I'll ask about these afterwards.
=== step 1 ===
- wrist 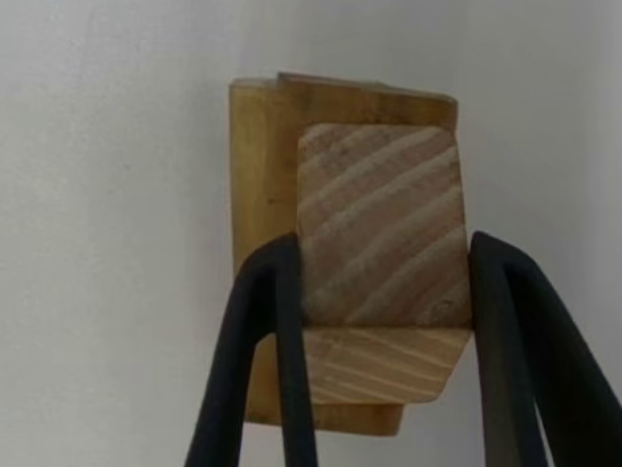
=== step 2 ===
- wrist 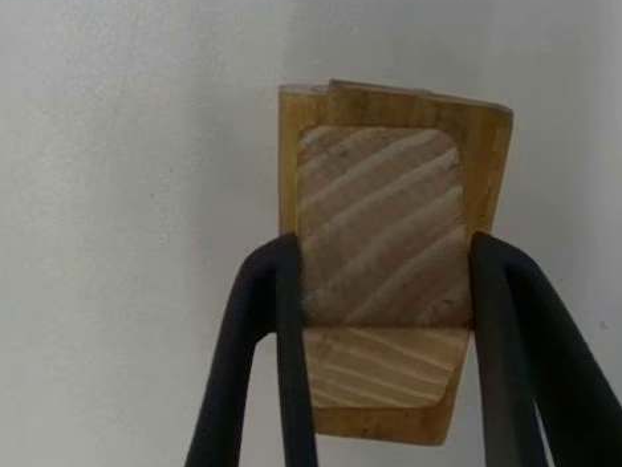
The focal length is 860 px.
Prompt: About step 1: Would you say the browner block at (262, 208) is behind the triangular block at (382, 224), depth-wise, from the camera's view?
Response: Yes

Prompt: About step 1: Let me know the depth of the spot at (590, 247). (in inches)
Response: Around 7.4 in

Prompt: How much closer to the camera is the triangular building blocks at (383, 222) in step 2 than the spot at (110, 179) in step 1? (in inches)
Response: 2.1 in

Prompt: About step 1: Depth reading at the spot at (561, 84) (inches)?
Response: Around 7.1 in

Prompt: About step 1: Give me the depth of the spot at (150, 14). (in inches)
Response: Around 6.8 in

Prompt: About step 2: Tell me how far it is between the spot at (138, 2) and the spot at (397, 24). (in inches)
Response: Around 2.0 in

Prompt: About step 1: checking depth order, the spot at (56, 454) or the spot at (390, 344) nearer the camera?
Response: The spot at (390, 344)

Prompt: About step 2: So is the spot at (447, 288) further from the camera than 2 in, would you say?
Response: Yes

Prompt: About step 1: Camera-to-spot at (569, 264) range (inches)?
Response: Around 7.5 in

